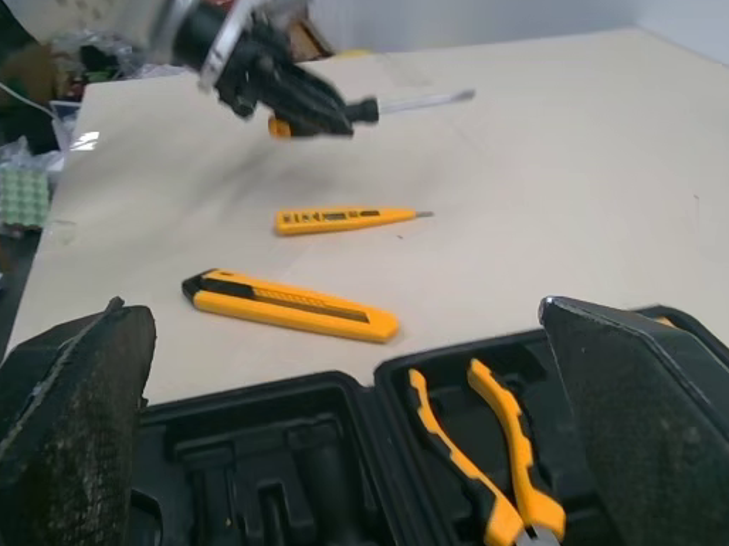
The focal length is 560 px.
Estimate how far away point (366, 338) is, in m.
0.318
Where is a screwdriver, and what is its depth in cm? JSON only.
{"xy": [292, 221], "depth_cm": 40.0}
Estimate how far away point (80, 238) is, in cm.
41.2
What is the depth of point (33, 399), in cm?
6.3
